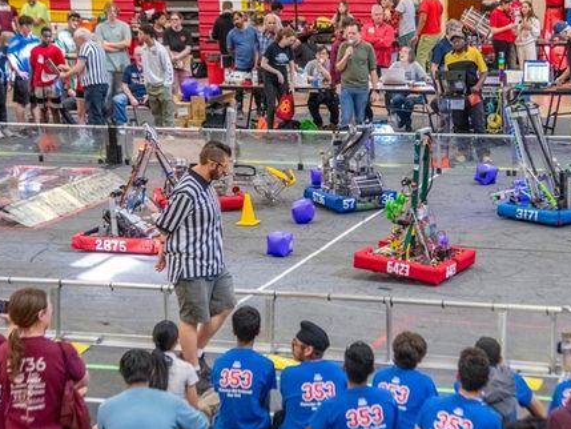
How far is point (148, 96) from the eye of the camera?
2057 cm

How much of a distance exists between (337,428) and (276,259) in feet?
19.9

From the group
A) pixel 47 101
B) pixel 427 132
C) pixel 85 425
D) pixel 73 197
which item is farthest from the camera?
pixel 47 101

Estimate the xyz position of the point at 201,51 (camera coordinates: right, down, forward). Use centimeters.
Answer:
(-203, -397, 3089)

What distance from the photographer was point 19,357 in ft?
22.6

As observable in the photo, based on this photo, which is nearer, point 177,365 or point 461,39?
point 177,365

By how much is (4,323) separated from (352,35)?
396 inches

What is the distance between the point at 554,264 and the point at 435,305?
386 centimetres

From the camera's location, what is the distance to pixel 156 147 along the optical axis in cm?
1459

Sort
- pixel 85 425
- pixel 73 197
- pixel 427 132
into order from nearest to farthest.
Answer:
pixel 85 425 < pixel 427 132 < pixel 73 197

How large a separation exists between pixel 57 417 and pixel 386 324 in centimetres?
358

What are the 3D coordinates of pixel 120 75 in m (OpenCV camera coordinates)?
(-2.84, -2.40, 21.99)

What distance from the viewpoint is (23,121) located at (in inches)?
914

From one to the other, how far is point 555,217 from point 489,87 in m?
6.05

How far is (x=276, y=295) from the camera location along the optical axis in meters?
10.1

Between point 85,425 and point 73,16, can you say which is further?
point 73,16

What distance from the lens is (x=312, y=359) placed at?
8.41 m

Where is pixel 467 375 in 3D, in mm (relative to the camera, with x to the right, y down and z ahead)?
(1058, 932, 7270)

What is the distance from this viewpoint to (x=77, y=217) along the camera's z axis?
1622cm

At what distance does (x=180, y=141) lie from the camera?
17.4 metres

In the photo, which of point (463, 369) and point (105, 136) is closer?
point (463, 369)

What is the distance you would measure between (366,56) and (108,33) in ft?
17.0

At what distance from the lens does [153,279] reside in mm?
13057
